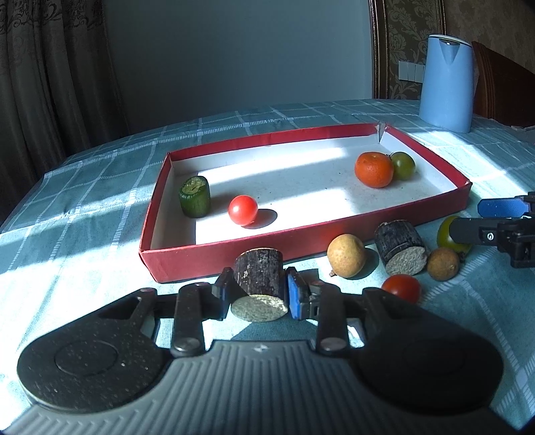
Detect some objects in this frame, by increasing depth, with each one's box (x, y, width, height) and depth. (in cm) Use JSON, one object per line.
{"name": "red cherry tomato", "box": [382, 274, 40, 29], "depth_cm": 13.0}
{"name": "green cherry tomato", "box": [437, 215, 35, 41], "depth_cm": 16.1}
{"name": "red cherry tomato", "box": [228, 195, 30, 31], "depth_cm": 21.0}
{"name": "green cucumber piece", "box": [179, 176, 32, 42], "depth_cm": 22.6}
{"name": "green cherry tomato", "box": [390, 152, 26, 28], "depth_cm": 25.3}
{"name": "red white box", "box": [139, 123, 332, 160], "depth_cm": 27.1}
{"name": "light blue kettle", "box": [419, 34, 55, 99], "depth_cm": 41.5}

